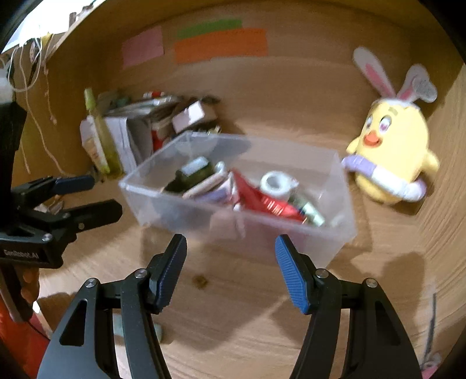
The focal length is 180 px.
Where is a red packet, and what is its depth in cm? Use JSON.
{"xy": [253, 199], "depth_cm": 19.9}
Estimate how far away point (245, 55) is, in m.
0.28
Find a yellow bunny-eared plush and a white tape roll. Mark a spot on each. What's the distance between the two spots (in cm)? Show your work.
Yellow bunny-eared plush: at (372, 145), depth ≈ 20.3 cm
White tape roll: at (277, 184), depth ≈ 22.3 cm
Difference across the image ≈ 17.0 cm
Depth difference = 22.3 − 20.3 = 2.0 cm
Distance = √(difference across the image² + depth difference²) = √(17.0² + 2.0²) = 17.1 cm
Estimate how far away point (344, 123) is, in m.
0.30
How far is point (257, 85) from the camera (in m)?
0.32
